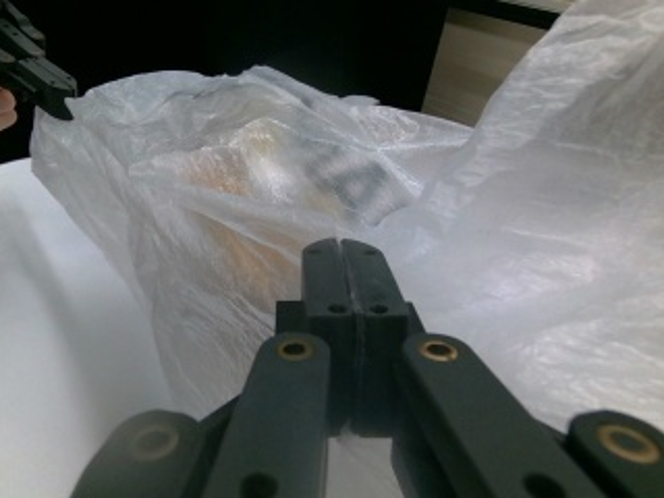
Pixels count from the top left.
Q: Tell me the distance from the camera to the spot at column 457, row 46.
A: Around 164.3 cm.
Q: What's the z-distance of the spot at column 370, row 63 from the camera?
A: About 129.4 cm.
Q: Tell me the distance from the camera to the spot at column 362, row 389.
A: Looks like 7.9 cm.
